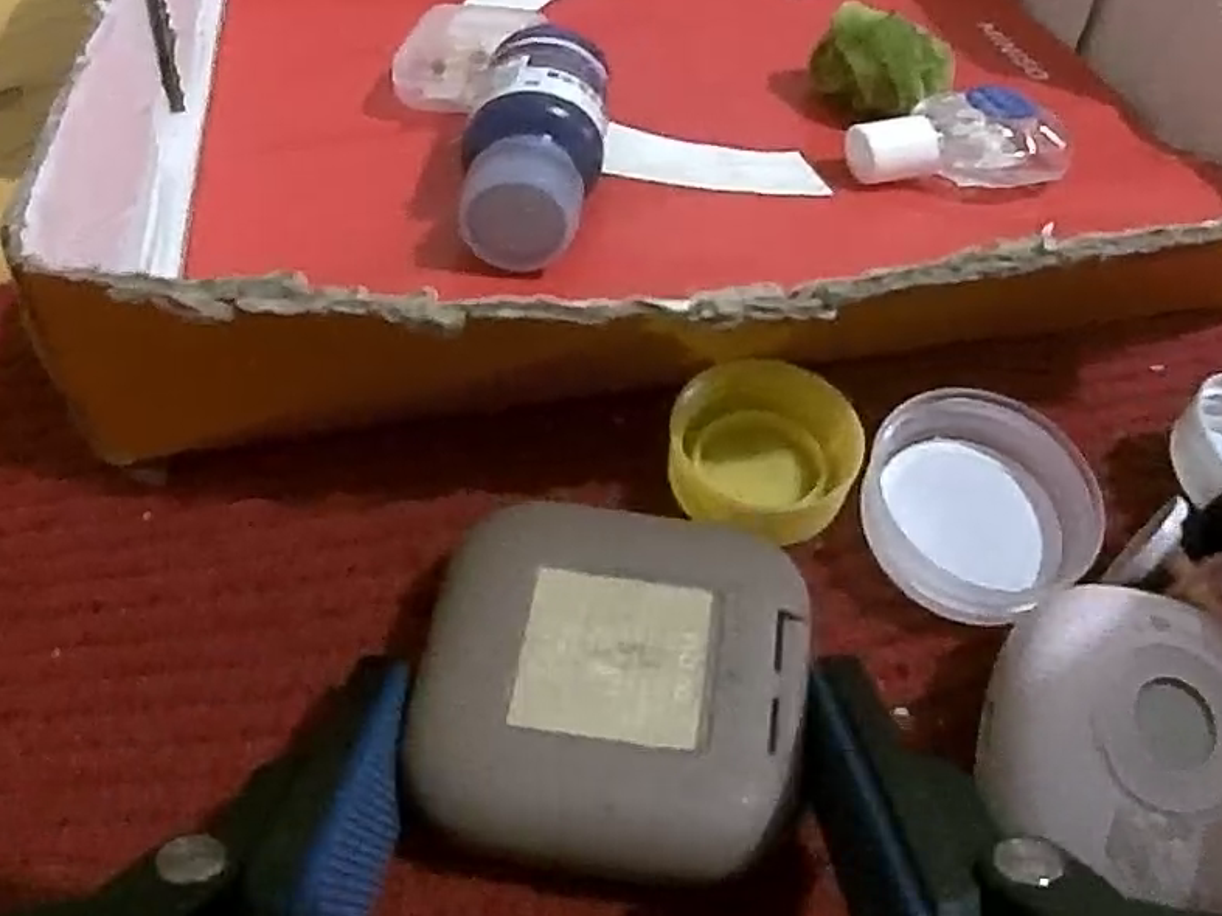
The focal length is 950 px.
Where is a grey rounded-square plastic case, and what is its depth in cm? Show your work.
Position in the image: (615, 721)
Edges: (420, 663), (802, 723)
Apparent size = sqrt((802 - 420)^2 + (723 - 663)^2) = 387 px
Actual size ≈ 4.6 cm
Distance = focal length * actual size / apparent size = 950 * 4.6 / 387 = 11.3 cm
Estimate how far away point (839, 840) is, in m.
0.099
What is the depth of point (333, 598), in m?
0.135
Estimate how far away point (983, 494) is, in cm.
15.1
